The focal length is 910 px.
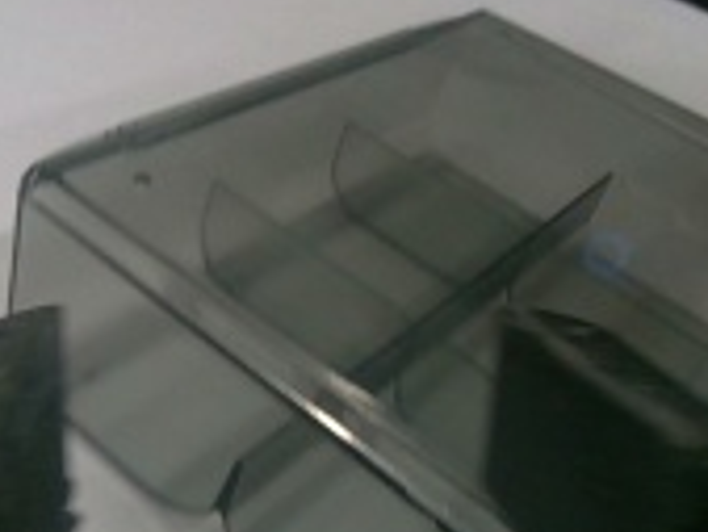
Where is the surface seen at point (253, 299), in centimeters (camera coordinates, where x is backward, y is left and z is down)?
(-22.9, 2.6, 0.9)

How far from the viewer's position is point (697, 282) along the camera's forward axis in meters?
0.293

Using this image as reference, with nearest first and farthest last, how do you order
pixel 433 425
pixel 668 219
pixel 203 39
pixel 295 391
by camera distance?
pixel 295 391
pixel 433 425
pixel 668 219
pixel 203 39

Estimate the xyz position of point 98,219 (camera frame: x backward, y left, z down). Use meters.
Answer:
(-0.157, 0.045, -0.008)

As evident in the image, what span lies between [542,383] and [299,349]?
0.202ft

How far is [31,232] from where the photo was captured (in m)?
0.162

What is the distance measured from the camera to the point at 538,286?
0.902ft

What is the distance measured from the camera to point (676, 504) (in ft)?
0.248

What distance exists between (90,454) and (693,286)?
0.195 meters

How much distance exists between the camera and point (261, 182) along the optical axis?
0.766ft

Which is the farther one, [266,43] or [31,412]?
[266,43]

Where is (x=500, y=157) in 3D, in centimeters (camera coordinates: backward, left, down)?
(-30.8, -4.5, -3.4)

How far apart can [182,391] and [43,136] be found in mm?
132

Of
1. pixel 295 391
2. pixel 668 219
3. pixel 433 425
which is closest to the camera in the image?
pixel 295 391

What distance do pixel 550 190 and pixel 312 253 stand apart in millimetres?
91

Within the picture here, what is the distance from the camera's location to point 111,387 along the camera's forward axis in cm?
16.9

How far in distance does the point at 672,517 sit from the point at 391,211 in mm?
212

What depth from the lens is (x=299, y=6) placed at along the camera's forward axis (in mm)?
397

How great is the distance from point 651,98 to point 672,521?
23.1 cm

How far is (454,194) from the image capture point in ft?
1.004

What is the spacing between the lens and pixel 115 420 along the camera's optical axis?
0.173 m

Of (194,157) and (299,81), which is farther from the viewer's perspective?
(299,81)

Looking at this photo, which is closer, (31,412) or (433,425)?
(31,412)
